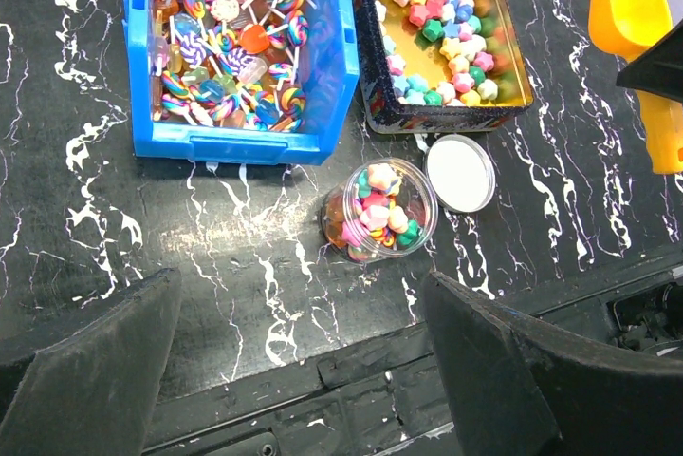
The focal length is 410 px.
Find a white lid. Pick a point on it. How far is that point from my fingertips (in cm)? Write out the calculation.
Where the fingertips would meet: pixel (299, 281), depth ≈ 14.9 cm
White lid: pixel (460, 173), depth ≈ 43.8 cm
Ahead = object depth − fingertip depth = 43.8 − 14.9 = 28.9 cm
Right of the fingertips ≈ 16.7 cm
Down from the fingertips ≈ -8.0 cm
Straight-line distance = √(ahead² + right² + down²) = √(28.9² + 16.7² + (-8.0)²) = 34.3 cm
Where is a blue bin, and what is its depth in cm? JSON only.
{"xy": [164, 140], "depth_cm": 29.2}
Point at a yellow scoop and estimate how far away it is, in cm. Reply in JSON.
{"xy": [628, 23], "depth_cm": 34.7}
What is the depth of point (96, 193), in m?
0.32
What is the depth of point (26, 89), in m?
0.32
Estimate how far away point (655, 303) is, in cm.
48.3
